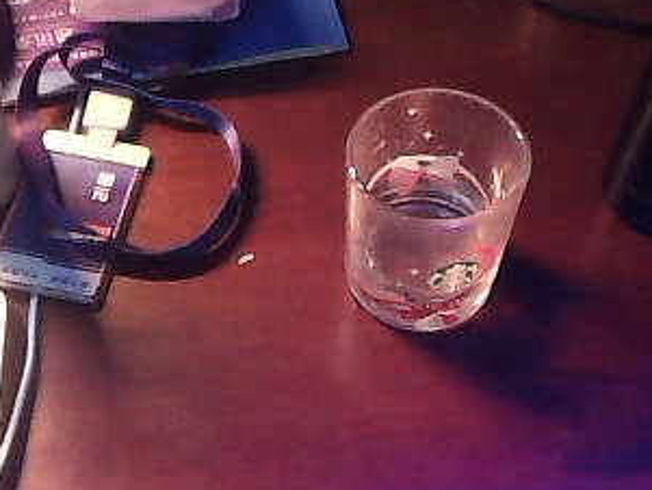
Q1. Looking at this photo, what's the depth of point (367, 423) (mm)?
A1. About 451 millimetres.

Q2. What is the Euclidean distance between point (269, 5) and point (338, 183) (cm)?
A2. About 13.7 centimetres.

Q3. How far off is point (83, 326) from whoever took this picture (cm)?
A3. About 47.9 centimetres.

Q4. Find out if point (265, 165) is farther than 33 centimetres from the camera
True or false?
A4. True.

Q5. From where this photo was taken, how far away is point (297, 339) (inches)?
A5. About 18.8 inches.

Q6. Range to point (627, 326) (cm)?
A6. About 48.5 centimetres.

